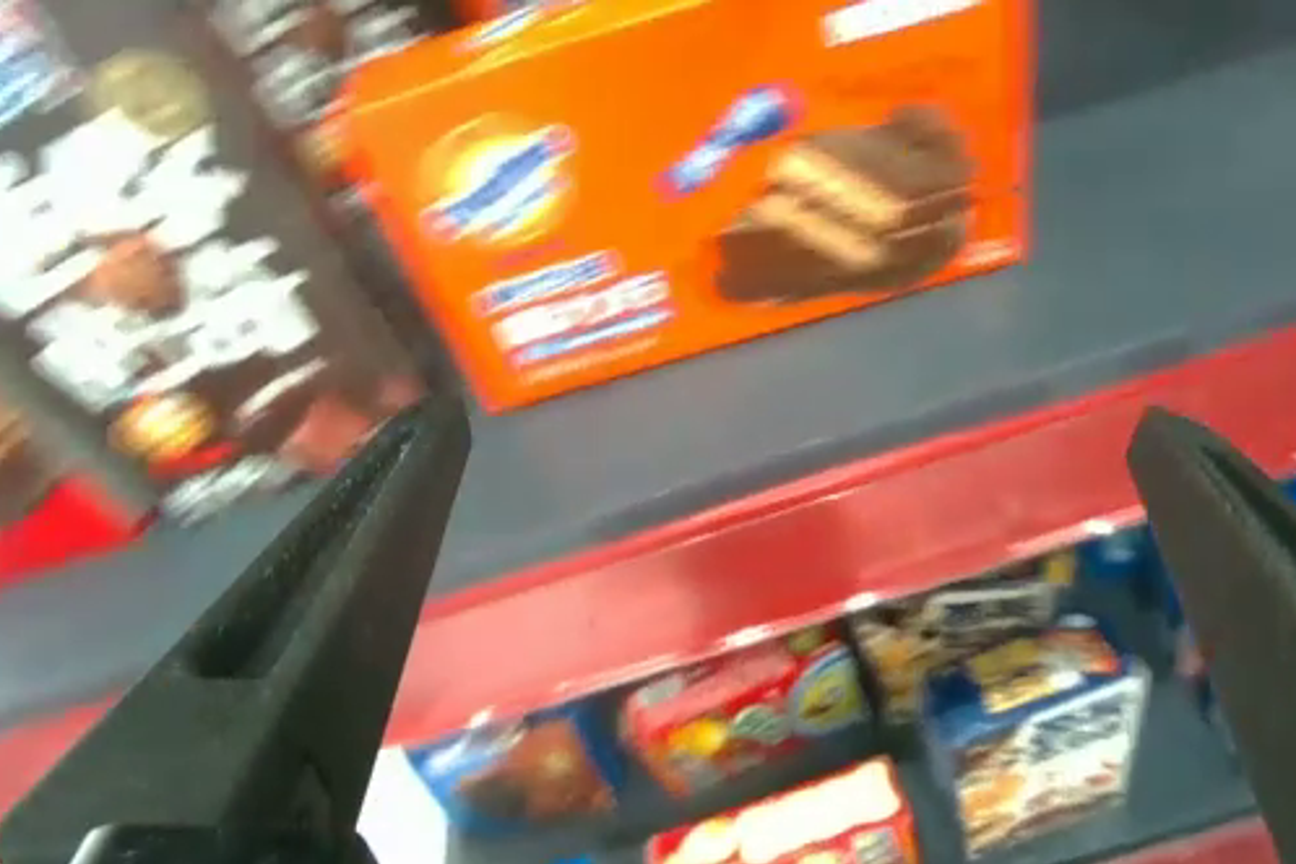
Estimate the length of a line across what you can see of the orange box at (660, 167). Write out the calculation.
True span: about 17.7 cm
Endpoints: (397, 244), (1029, 61)
Apparent span = sqrt((1029 - 397)^2 + (244 - 61)^2) = 658 px
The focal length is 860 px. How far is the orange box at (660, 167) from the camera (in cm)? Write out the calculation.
Distance = focal length * true span / apparent span = 860 * 17.7 / 658 = 23.1 cm
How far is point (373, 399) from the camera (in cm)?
26.5
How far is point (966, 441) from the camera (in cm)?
23.1
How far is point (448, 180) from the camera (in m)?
0.222
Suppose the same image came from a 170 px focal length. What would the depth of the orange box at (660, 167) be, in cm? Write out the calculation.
Distance = focal length * true span / apparent span = 170 * 17.7 / 658 = 4.6 cm
